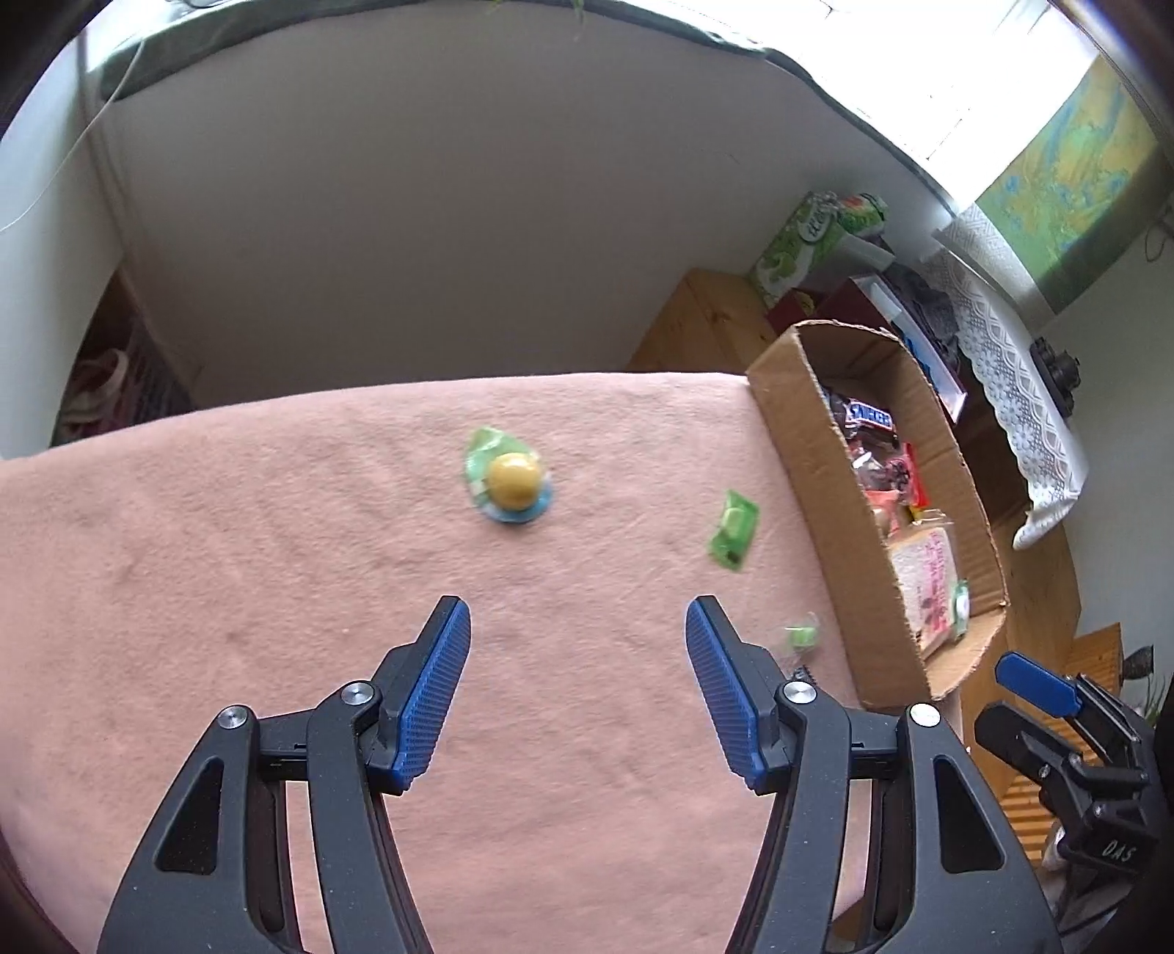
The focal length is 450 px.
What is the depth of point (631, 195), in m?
0.594
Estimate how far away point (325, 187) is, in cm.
42.7
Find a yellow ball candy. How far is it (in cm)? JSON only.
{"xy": [515, 475], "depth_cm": 21.5}
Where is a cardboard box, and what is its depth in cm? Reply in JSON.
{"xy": [862, 362], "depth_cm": 33.7}
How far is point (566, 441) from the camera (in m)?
0.249
